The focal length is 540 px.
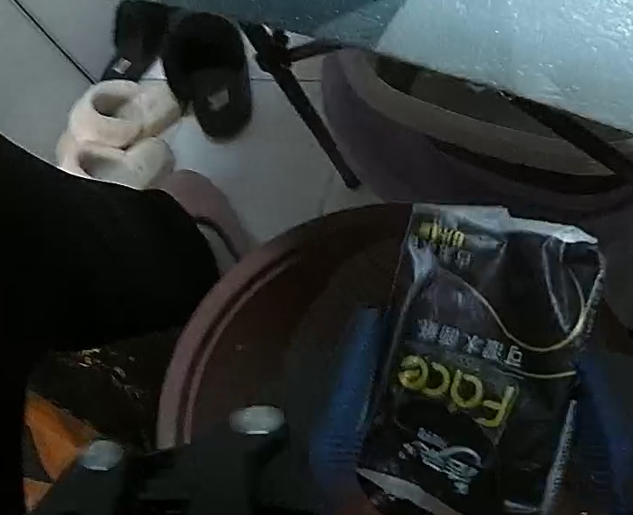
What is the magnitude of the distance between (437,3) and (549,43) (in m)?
0.03

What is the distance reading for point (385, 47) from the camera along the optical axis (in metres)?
0.14

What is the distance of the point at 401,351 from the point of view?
0.353 ft

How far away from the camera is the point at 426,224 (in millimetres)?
114

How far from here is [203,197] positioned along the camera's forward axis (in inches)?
29.08

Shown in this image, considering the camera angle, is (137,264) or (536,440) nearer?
(536,440)

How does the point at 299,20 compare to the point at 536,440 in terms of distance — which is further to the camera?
the point at 299,20

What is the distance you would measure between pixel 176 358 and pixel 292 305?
0.08m

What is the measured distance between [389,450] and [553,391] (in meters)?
0.04

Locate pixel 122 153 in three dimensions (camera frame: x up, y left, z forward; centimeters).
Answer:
(15.2, 32.0, 82.2)

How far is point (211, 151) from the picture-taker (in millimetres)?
804

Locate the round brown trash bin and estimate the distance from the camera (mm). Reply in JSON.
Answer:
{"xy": [224, 325], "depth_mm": 305}

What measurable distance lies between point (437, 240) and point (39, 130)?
3.078 ft

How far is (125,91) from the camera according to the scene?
33.87 inches

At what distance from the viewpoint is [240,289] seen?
30.2 cm

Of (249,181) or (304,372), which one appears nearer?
(304,372)

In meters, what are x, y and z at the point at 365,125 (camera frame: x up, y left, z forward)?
(0.128, -0.045, 0.511)

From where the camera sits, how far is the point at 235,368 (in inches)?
12.90
